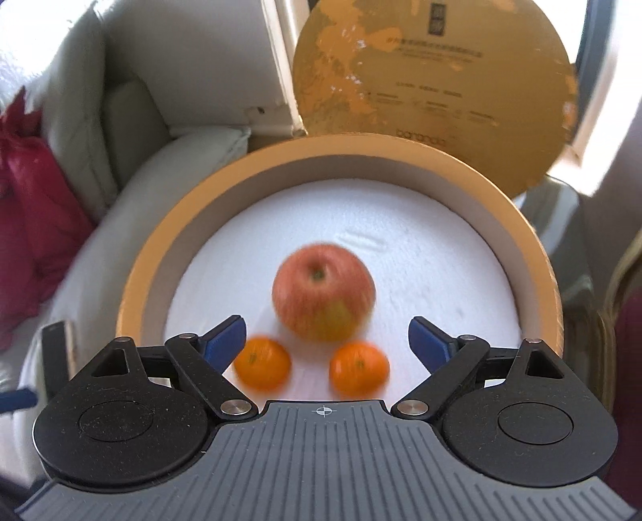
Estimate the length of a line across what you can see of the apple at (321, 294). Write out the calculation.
Actual size ~ 7.1 cm
Edge pixels: (291, 330), (355, 255)
Size in the image = sqrt((355 - 291)**2 + (330 - 255)**2) = 99 px
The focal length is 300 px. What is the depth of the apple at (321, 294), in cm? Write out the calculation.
Distance from the camera = focal length * actual size / size in the image = 300 * 7.1 / 99 = 21.5 cm
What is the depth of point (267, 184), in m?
0.32
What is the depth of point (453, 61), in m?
0.27
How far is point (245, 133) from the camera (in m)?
0.47
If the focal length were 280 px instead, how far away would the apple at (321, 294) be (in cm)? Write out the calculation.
Distance from the camera = focal length * actual size / size in the image = 280 * 7.1 / 99 = 20.1 cm
